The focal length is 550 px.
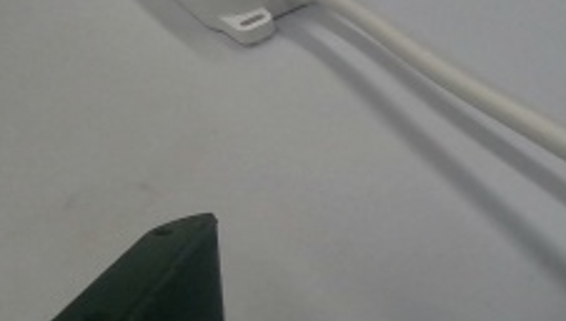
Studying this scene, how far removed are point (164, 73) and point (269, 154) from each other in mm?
66

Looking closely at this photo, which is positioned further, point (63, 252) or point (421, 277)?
point (63, 252)

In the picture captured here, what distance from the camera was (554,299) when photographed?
0.13 metres

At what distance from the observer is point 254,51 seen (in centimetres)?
22.9

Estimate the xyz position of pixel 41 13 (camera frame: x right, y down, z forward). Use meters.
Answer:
(-0.109, -0.066, 0.273)

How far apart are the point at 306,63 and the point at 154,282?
155 millimetres

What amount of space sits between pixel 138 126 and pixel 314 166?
0.224ft

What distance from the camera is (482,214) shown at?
6.09 inches

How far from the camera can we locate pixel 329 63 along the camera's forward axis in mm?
216

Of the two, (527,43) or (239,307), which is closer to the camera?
(239,307)

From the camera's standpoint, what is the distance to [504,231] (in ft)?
0.49

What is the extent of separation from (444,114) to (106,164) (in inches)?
4.61

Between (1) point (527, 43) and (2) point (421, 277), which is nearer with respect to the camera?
(2) point (421, 277)

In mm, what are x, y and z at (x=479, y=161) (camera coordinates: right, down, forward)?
(63, 0, 169)

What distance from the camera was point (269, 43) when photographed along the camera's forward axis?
0.759 feet

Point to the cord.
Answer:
(532, 121)

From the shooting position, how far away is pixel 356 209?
0.16 metres

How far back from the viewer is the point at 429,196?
16.2 cm
